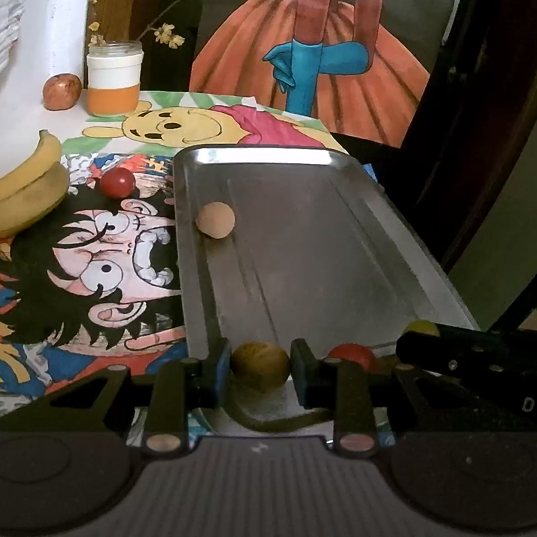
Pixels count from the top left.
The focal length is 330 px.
1. Which is at a greater distance from the camera, the tan round fruit at <216, 220> or the small brown fruit at <260, 365>?
A) the small brown fruit B) the tan round fruit
B
2. What depth would a depth sensor at the camera report for the bananas?
A) 30 cm B) 20 cm
B
3. The tan round fruit at <216, 220>: how wide, in cm? No need to be exact.
3 cm
4. how far apart the cartoon mat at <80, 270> and the orange-and-white jar at <114, 78>
A) 151 cm B) 32 cm C) 70 cm D) 327 cm
B
5. Between the metal tray and the reddish apple, which is nearer the lens?
A) the reddish apple B) the metal tray
B
